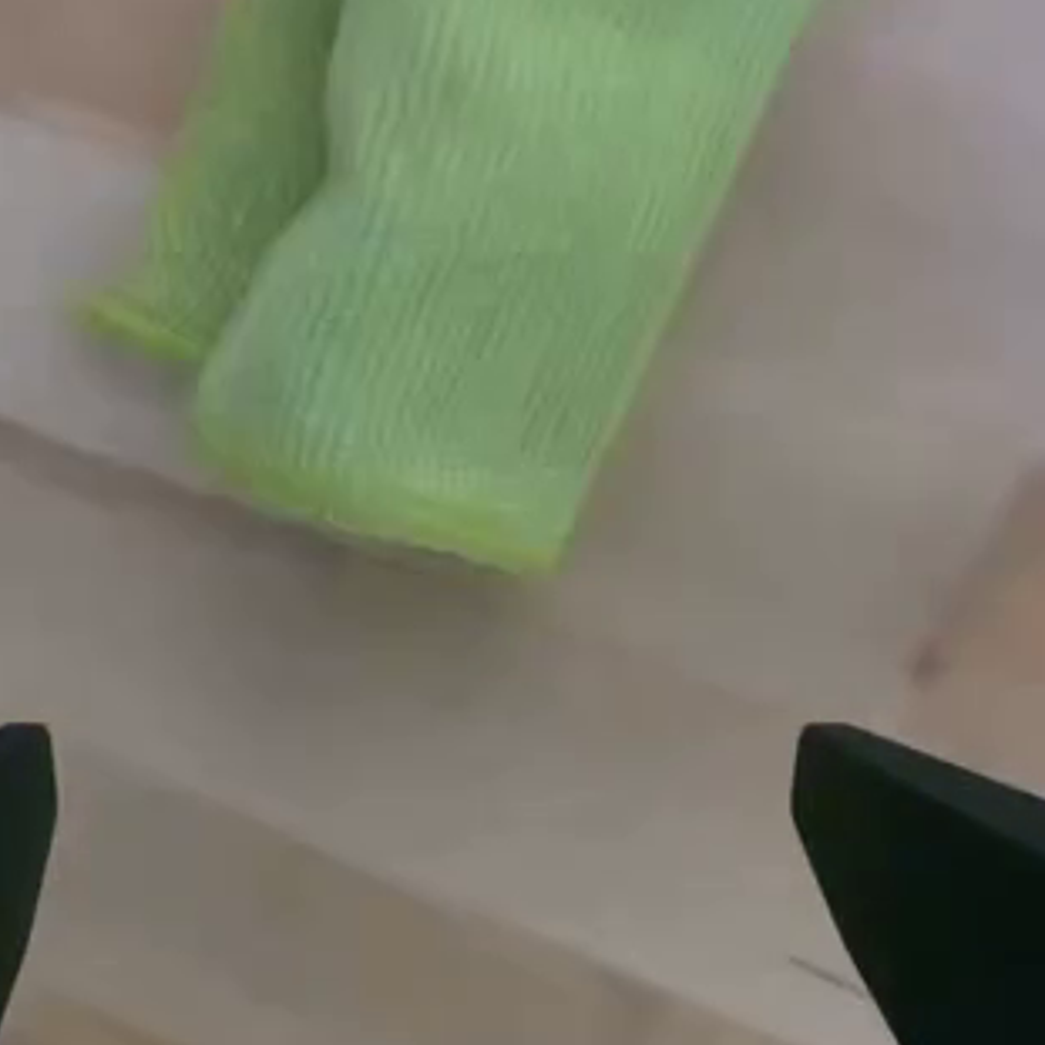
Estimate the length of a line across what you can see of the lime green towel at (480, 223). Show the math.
Actual span ≈ 4.9 cm
Edges: (328, 167), (677, 297)
Apparent span = √((677 - 328)² + (297 - 167)²) = 372 px
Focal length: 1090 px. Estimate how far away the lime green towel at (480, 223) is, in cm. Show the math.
Distance = focal length × actual span / apparent span = 1090 × 4.9 / 372 = 14.4 cm
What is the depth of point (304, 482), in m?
0.147
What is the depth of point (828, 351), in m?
0.146
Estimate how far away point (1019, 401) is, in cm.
14.1
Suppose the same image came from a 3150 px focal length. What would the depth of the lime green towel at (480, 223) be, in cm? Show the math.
Distance = focal length × actual span / apparent span = 3150 × 4.9 / 372 = 41.5 cm
